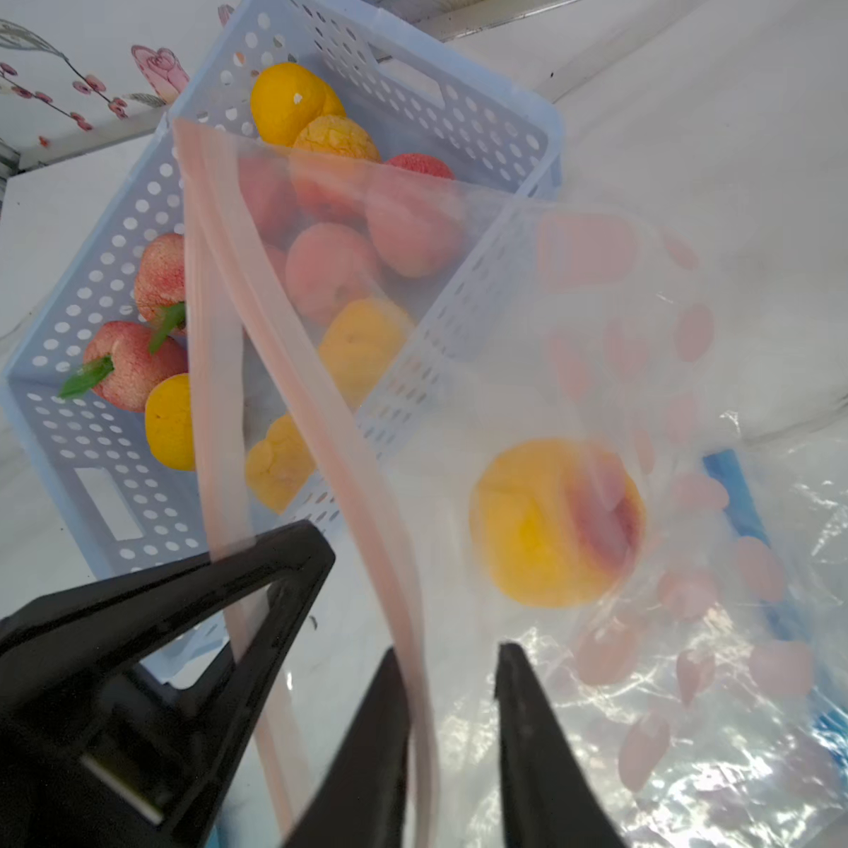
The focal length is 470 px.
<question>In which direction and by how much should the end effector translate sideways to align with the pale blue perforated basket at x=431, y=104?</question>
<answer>left 1.4 cm</answer>
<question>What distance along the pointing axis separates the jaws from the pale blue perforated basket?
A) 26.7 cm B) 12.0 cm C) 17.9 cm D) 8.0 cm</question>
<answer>A</answer>
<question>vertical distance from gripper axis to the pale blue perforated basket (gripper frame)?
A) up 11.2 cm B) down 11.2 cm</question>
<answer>A</answer>
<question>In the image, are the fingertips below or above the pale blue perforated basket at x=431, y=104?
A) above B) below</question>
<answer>B</answer>
